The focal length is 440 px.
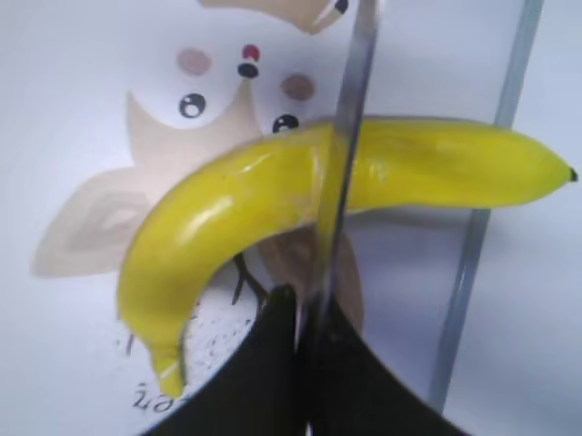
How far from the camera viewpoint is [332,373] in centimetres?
7.9

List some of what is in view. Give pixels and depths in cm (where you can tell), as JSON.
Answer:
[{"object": "blade", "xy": [347, 136]}, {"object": "banana", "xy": [237, 204], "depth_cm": 15.8}]

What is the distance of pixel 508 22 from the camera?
0.185 metres

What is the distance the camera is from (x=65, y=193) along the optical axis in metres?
0.187

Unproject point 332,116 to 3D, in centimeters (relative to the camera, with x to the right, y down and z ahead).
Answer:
(1.6, -3.7, 18.7)

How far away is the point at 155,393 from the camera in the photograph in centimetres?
20.2

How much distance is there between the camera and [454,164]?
0.526 ft

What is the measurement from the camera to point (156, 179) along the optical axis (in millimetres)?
188

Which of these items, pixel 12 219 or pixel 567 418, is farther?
pixel 567 418

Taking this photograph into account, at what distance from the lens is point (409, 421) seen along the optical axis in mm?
64

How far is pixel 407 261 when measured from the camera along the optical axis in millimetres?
197

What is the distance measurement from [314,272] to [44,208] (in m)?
0.116

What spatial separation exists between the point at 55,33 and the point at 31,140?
44 millimetres

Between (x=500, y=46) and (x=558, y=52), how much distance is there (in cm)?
2.7

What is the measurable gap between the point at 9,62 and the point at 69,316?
0.353ft

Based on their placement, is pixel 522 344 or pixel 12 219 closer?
pixel 12 219

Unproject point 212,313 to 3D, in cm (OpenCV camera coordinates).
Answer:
(-3.6, 4.8, 19.7)
